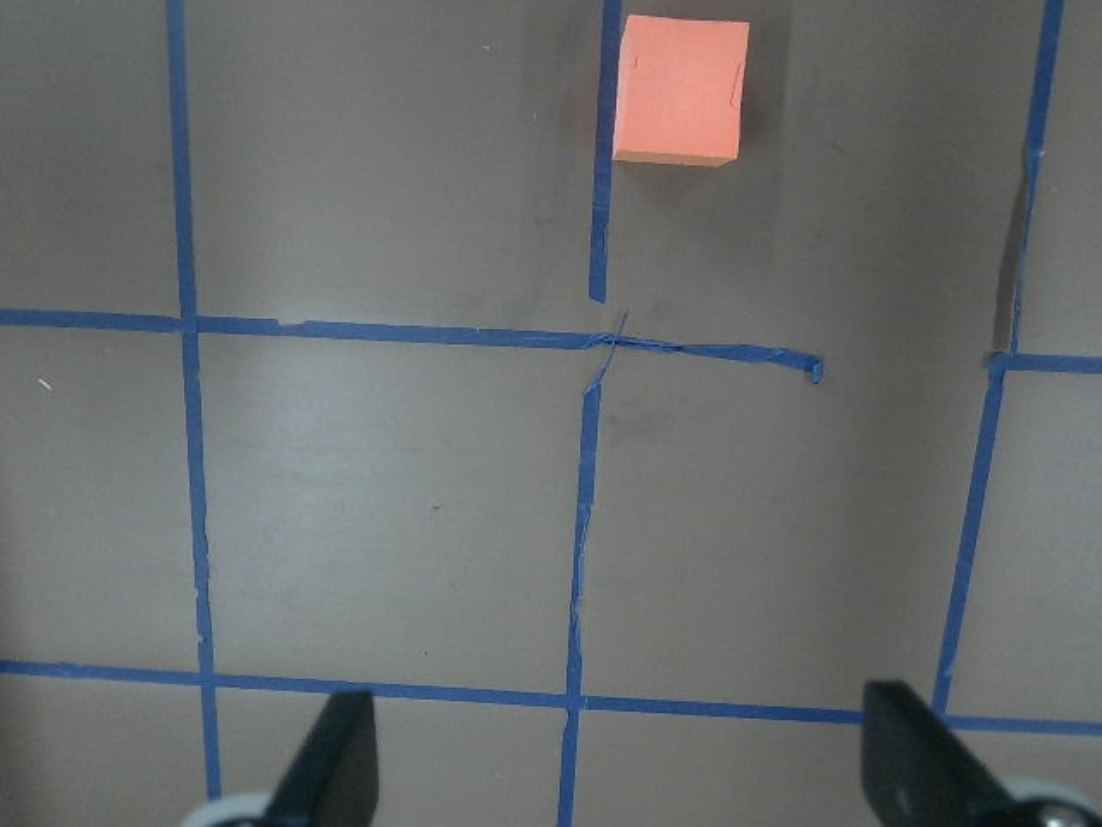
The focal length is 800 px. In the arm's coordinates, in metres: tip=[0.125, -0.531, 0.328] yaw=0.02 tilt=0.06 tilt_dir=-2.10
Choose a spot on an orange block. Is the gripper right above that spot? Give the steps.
Orange block: pixel (682, 68)
Spot straight below the gripper: (595, 427)
Error right in the picture ≈ 0.045 m
Error up in the picture ≈ 0.187 m
Picture right, in the arm's axes = (cos(yaw), sin(yaw)) = (cos(0.02), sin(0.02)) = (1.000, 0.020)
Picture up, in the arm's axes = (-sin(yaw), cos(yaw)) = (-0.020, 1.000)
Move = error right * picture right + error up * picture up = 0.045 * (1.000, 0.020) + 0.187 * (-0.020, 1.000) = (0.041, 0.188) m
New position = tip + move = (0.125, -0.531) + (0.041, 0.188) = (0.166, -0.343) m
Length of the move = sqrt(0.041^2 + 0.188^2) = 0.192 m
Lined up (within 0.02 m)? 0.192 >= 0.02, so no
